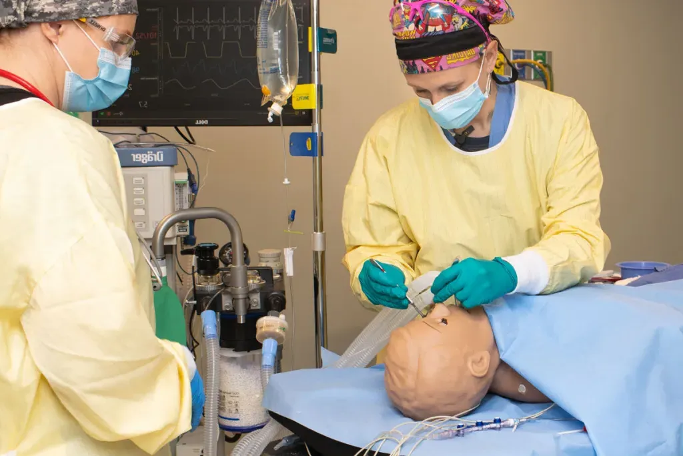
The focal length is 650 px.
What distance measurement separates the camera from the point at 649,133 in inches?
146

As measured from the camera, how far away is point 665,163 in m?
3.75

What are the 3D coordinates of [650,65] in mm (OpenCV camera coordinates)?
(1757, -925, 3688)

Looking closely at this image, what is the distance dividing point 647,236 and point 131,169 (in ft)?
9.92

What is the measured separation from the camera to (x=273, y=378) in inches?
61.7

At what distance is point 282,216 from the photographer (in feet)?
10.6

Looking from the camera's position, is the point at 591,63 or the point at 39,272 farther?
the point at 591,63

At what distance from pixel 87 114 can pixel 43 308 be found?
219 centimetres

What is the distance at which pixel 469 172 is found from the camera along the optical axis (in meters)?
1.67

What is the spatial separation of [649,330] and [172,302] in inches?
41.9

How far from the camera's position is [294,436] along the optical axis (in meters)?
1.49

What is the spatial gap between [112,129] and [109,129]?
0.01m

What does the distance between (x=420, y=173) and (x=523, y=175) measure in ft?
0.87

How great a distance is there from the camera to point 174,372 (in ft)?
3.35

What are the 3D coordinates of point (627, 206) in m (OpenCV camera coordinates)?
(1.63, -0.12, 3.71)

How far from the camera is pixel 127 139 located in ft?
7.29

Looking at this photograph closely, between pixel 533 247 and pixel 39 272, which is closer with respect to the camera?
pixel 39 272

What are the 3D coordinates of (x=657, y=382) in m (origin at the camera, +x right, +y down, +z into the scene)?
(0.64, 0.31, 1.32)

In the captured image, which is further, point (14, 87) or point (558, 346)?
point (558, 346)

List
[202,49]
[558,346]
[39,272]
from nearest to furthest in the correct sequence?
1. [39,272]
2. [558,346]
3. [202,49]

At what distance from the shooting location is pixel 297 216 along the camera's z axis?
324cm

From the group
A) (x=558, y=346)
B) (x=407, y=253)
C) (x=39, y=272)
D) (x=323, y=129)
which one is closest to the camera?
(x=39, y=272)

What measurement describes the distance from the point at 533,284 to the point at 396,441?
480 mm
